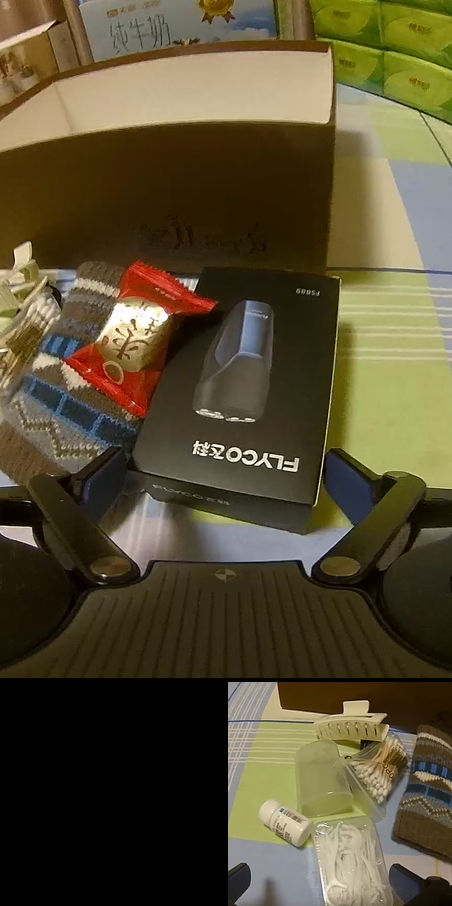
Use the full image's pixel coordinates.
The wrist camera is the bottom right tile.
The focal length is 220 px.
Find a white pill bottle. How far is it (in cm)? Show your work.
Pixel: (286, 821)
Opposite edges: (260, 806), (309, 836)
Size in pixels = √((309 − 260)² + (836 − 806)²) = 57 px
Real size ≈ 5.2 cm
Depth = focal length × real size / size in pixels = 220 × 5.2 / 57 = 20.1 cm
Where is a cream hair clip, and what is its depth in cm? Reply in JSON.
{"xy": [352, 725], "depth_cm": 23.3}
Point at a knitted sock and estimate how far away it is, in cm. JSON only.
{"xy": [438, 793], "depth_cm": 19.2}
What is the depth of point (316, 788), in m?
0.203
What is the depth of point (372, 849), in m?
0.183
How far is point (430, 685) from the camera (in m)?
0.201
